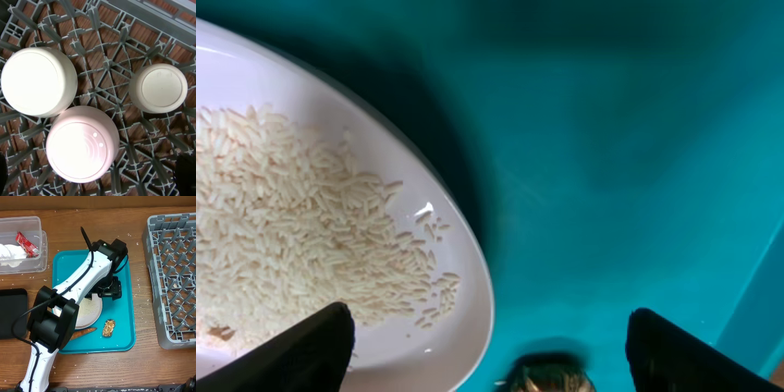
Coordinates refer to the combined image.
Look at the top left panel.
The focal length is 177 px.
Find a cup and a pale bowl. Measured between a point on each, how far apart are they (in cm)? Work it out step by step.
Cup: pixel (158, 89), depth ≈ 20.3 cm
Pale bowl: pixel (81, 142), depth ≈ 24.4 cm
Difference across the image ≈ 11.6 cm
Depth difference = 24.4 - 20.3 = 4.1 cm
Straight-line distance = √(difference across the image² + depth difference²) = √(11.6² + 4.1²) = 12.3 cm
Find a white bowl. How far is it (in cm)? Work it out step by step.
Location: (38, 82)
Edges: (0, 82), (77, 82)
Size in pixels = 77 - 0 = 77 px
True size ≈ 11.3 cm
Distance from the camera = focal length × true size / size in pixels = 177 × 11.3 / 77 = 26.0 cm
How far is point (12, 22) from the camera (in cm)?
33.4
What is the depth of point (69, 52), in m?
0.34
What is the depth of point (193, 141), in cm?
31.5
